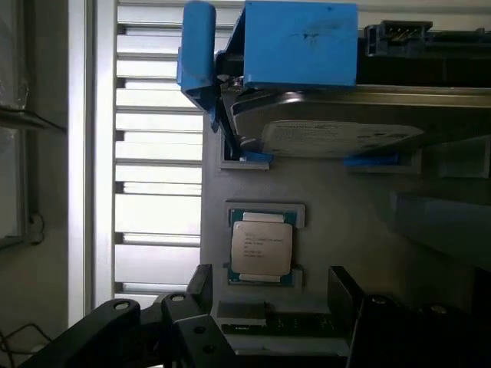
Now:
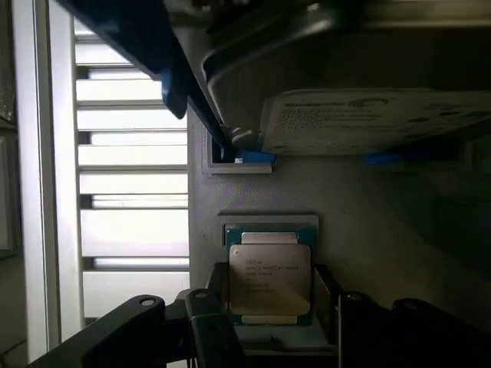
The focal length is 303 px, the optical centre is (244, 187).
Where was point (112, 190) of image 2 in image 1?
[140, 179]
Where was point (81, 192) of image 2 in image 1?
[116, 179]
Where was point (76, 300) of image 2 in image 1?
[108, 267]
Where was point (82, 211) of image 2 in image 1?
[116, 195]
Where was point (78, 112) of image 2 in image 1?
[116, 114]
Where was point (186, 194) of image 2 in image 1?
[200, 184]
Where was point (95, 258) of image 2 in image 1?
[124, 234]
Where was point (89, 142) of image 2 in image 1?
[123, 140]
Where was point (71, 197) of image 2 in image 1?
[108, 183]
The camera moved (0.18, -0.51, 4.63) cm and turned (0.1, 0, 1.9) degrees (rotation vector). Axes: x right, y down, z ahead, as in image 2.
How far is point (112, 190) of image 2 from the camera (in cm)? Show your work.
In image 1: (140, 179)
Lens distortion: small
Without the rotation = (140, 179) rotated by (-0.1, 0, -1.9) degrees = (140, 183)
Parallax in x = 140 − 112 = 28 px
Pixels from centre = 140 − 244 = -104 px
Depth = (focal length × move right − pixels from centre × move ahead) / parallax = (303 × 0.18 − (-104) × 4.63) / 28 = (54.54 − (-481.52)) / 28 = 536.06 / 28 = 19.1 cm
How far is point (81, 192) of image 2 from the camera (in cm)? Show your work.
In image 1: (116, 179)
Lens distortion: small
Without the rotation = (116, 179) rotated by (-0.1, 0, -1.9) degrees = (116, 184)
Parallax in x = 116 − 81 = 35 px
Pixels from centre = 116 − 244 = -128 px
Depth = (focal length × move right − pixels from centre × move ahead) / parallax = (303 × 0.18 − (-128) × 4.63) / 35 = (54.54 − (-592.64)) / 35 = 647.18 / 35 = 18.5 cm
